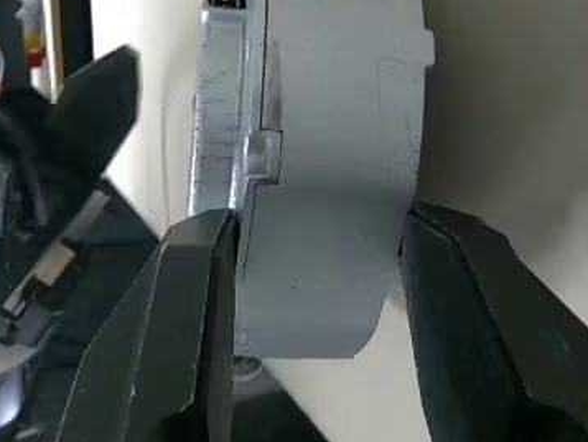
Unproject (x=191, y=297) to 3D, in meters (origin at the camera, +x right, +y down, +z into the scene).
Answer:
(-0.011, 0.008, 0.072)

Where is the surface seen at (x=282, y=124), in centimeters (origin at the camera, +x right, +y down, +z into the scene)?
(-0.2, -1.3, 8.9)

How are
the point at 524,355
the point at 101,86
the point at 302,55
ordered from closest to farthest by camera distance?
the point at 524,355, the point at 302,55, the point at 101,86

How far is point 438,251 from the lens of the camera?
0.084 metres

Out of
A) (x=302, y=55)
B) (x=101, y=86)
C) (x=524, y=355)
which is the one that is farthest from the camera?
(x=101, y=86)

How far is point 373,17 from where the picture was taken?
3.67 inches

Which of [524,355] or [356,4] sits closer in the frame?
[524,355]

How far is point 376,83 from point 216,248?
0.032m

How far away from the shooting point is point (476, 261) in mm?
79

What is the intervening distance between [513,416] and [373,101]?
0.044 m

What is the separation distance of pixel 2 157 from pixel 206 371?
0.560ft

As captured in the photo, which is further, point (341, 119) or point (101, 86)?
point (101, 86)

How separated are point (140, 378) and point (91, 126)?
0.601ft

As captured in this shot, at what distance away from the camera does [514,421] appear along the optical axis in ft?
0.216

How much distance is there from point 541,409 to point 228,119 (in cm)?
6.6

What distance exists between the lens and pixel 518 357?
0.224 ft

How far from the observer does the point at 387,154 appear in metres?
0.092

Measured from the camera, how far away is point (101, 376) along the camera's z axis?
65 mm

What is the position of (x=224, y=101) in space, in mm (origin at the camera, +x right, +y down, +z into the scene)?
(-12, -20, 108)

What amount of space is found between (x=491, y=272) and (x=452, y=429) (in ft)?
0.061

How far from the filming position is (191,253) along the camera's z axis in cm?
8.0

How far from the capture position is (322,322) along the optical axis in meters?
0.107

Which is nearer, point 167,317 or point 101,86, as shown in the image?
point 167,317
